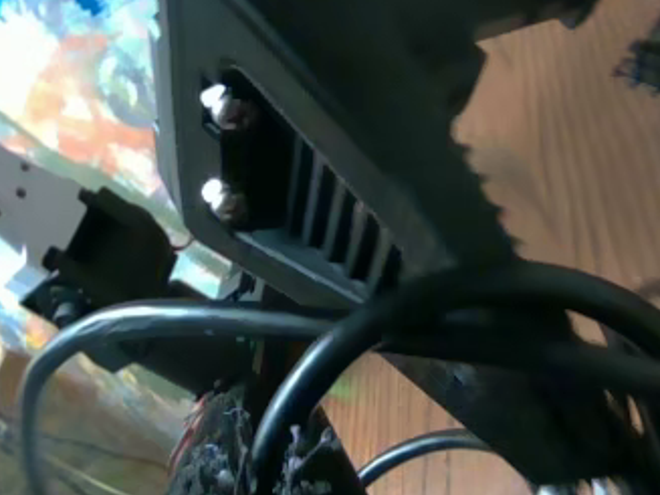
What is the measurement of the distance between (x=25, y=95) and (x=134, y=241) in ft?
2.398

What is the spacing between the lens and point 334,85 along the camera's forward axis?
7.8 cm

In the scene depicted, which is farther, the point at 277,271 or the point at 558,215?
the point at 558,215

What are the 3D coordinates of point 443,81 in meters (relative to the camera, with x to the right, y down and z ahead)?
(0.023, -0.035, 0.140)

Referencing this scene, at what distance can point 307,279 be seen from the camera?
108mm

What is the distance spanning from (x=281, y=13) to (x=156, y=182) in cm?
105.4

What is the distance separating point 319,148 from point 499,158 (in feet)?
1.032

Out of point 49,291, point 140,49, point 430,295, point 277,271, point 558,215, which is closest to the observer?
point 430,295

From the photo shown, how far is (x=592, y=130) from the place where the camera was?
1.090 ft

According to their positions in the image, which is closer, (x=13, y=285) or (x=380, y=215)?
(x=380, y=215)

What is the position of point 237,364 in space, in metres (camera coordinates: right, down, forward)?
(-0.062, 0.077, 0.430)

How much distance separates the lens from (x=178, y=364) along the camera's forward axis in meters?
0.414

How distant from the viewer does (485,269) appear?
0.250ft

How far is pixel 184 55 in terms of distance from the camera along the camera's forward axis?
89 millimetres

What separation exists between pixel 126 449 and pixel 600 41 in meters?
1.502

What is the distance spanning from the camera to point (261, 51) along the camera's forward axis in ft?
0.261

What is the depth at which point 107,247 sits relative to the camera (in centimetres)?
38.6

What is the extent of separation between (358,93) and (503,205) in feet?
0.953

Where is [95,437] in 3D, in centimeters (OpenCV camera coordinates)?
(-56.7, 45.9, 154.2)

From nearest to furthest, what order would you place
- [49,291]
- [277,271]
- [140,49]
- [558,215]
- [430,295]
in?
[430,295]
[277,271]
[558,215]
[49,291]
[140,49]

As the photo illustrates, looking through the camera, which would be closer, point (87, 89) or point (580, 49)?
point (580, 49)

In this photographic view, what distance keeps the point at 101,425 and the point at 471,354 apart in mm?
1599

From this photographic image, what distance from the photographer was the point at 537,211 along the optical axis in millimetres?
332
